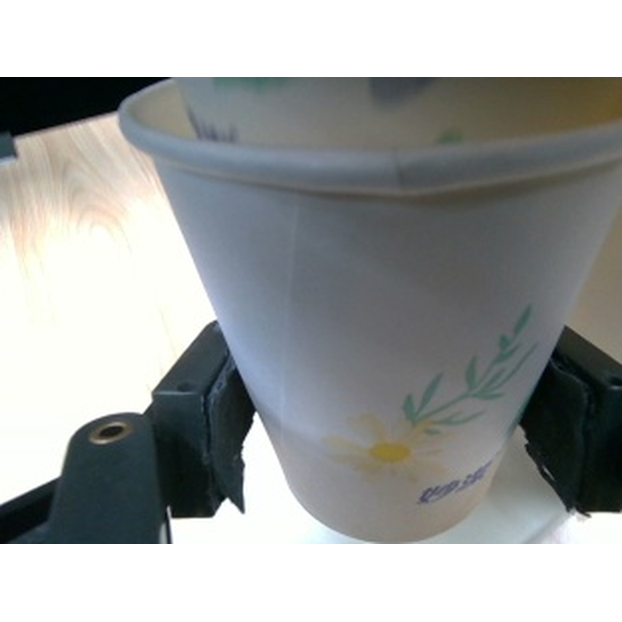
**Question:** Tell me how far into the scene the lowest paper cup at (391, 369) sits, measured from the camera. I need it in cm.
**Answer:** 5.5

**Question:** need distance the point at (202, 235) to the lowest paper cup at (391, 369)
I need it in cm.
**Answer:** 2.9

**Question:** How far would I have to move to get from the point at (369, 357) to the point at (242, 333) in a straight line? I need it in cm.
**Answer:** 2.0

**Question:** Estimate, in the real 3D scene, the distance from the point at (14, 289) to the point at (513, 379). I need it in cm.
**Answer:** 27.3

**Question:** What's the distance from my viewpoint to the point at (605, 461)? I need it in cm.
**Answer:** 6.8

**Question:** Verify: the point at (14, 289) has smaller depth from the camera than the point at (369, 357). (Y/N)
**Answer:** N

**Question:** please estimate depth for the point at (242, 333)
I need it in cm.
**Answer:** 6.3

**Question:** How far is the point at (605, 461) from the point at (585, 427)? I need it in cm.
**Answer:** 0.6

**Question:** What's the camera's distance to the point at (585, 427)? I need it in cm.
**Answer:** 6.9

